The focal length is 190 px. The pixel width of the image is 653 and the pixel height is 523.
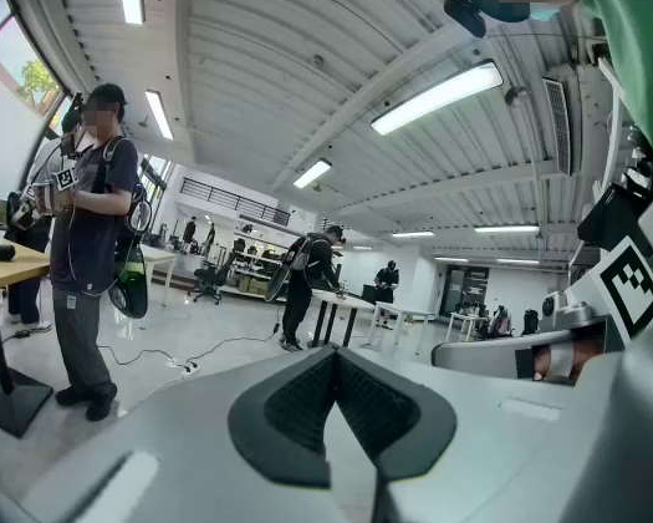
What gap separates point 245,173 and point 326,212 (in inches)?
89.03

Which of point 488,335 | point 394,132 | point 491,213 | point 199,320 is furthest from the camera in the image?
point 488,335

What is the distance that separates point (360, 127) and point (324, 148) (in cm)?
76.7

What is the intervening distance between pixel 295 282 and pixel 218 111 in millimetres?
2701

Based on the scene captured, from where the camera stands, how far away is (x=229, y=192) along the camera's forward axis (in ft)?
15.643

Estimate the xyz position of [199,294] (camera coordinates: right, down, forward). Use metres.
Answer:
(-2.462, 0.652, 3.252)

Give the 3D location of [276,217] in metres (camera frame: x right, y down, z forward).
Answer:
(-1.430, -1.263, 5.207)

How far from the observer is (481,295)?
4.693 meters

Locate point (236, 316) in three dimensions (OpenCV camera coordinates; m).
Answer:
(-1.443, 0.898, 2.824)

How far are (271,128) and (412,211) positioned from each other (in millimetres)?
3393

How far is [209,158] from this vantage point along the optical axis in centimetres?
349.3

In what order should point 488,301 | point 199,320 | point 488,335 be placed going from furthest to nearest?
point 488,301 → point 488,335 → point 199,320

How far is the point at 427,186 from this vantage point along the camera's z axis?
2.820m

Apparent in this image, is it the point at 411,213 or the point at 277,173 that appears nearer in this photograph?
the point at 277,173

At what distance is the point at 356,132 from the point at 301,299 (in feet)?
7.408

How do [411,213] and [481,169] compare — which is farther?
[411,213]

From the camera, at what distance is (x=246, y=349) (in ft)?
6.250

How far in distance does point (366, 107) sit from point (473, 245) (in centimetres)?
532.8

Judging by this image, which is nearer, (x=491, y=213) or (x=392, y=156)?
(x=392, y=156)

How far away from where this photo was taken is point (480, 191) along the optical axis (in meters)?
2.495

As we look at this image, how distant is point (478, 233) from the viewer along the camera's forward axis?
3.992 m

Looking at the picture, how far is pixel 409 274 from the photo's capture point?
17.232 ft

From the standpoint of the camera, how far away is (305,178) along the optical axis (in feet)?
10.036
